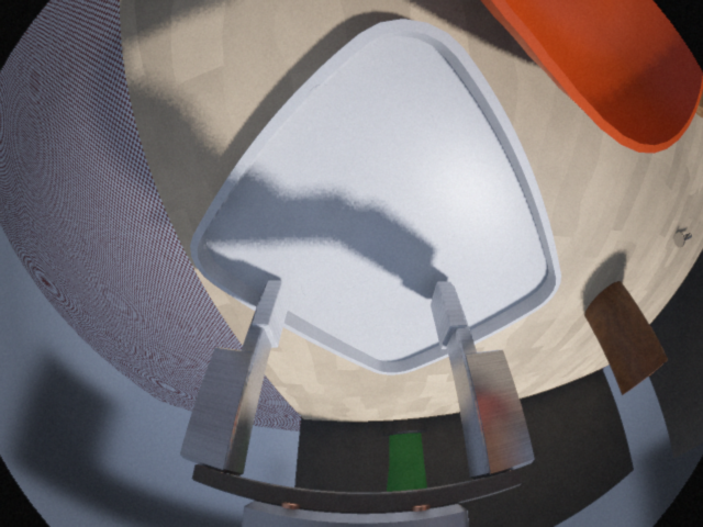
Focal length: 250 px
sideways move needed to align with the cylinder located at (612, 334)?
196 mm right, more or less.
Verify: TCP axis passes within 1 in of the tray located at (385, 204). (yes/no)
no
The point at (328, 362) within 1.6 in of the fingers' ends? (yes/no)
no
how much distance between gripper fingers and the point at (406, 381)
That's about 135 mm.
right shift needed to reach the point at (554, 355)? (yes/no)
yes
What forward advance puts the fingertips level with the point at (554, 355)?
It's 13 mm.
